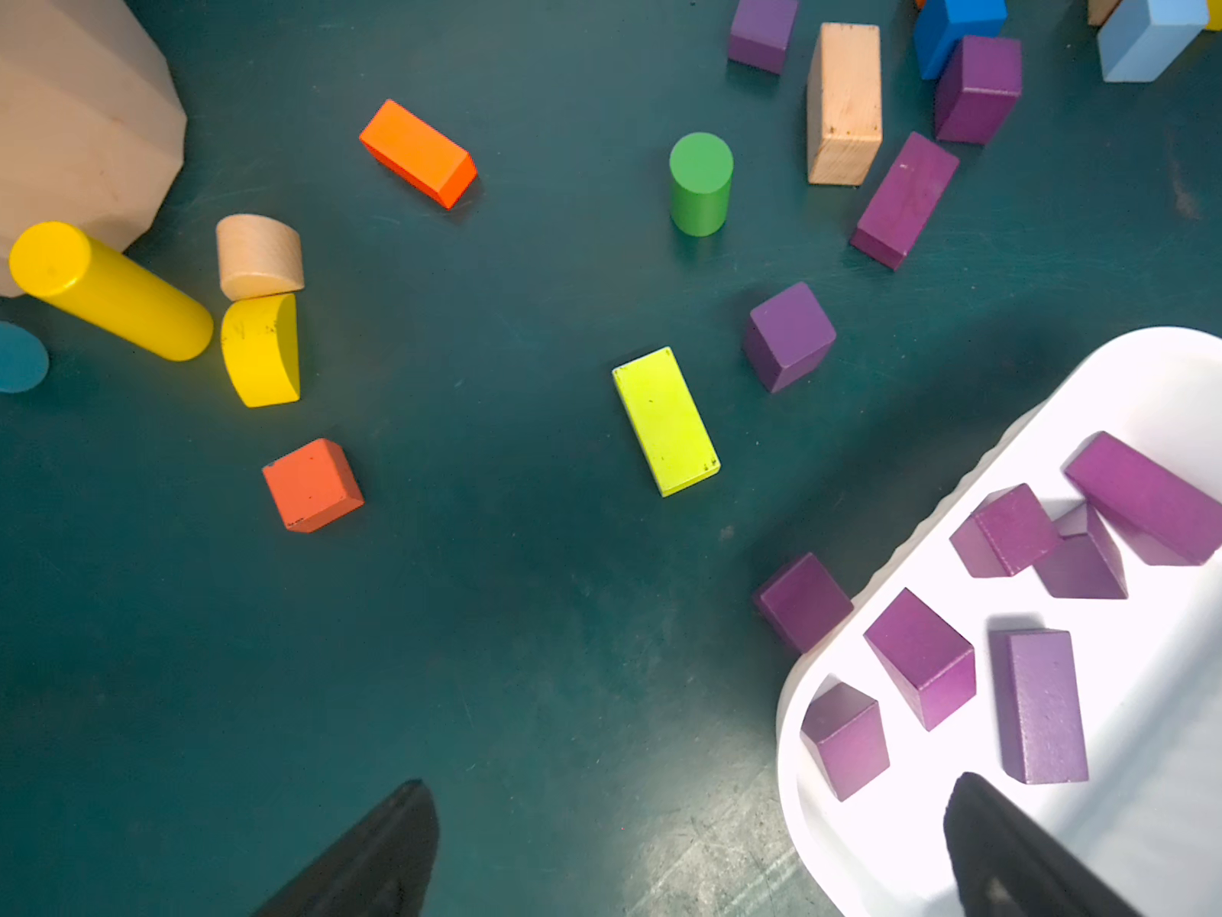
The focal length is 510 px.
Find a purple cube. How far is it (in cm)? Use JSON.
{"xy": [924, 654], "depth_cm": 21.6}
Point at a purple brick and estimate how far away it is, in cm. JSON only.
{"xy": [904, 202], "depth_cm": 25.5}
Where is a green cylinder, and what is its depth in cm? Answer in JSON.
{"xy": [700, 160], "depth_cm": 23.7}
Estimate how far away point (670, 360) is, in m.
0.24
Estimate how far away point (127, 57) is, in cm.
22.8
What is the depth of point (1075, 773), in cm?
22.0
